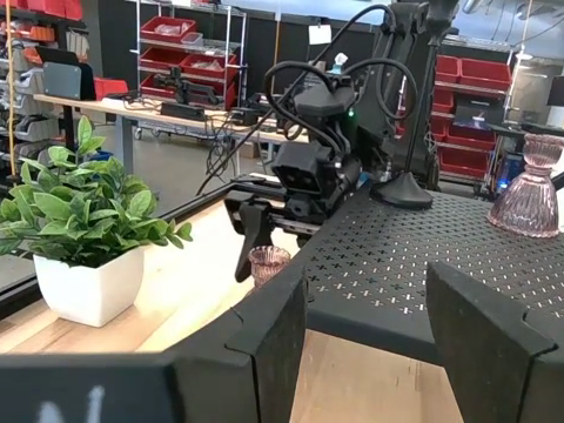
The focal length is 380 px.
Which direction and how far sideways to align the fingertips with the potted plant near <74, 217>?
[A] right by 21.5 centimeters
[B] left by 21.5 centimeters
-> B
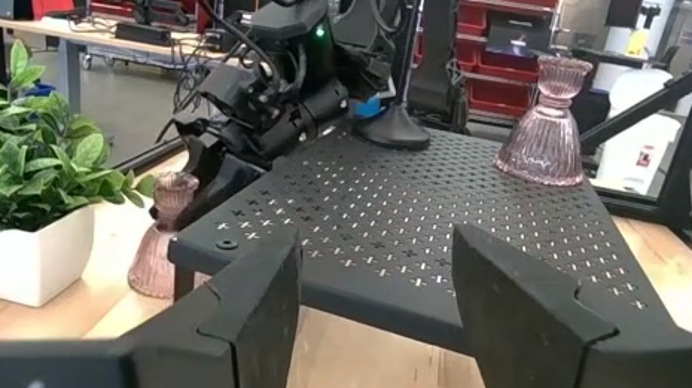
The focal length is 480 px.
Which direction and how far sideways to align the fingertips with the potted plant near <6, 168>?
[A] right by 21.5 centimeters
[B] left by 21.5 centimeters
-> B
